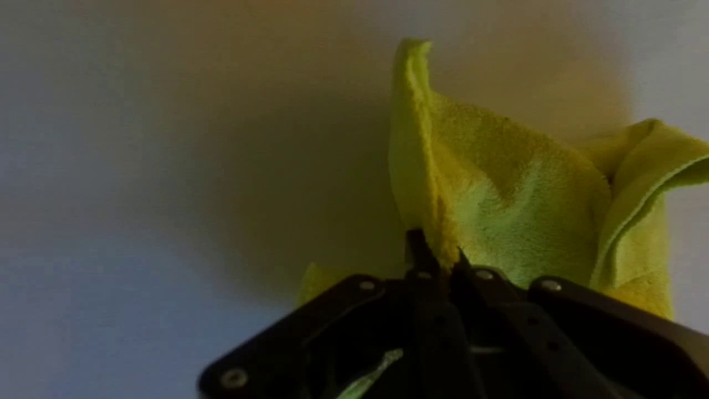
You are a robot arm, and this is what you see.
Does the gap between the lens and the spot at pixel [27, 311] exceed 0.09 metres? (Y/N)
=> Y
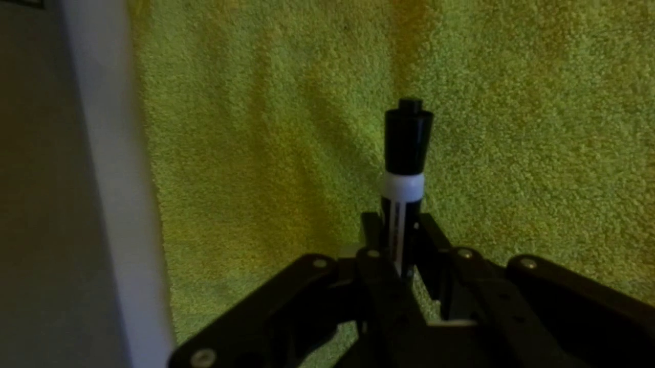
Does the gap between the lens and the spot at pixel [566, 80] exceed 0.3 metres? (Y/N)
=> N
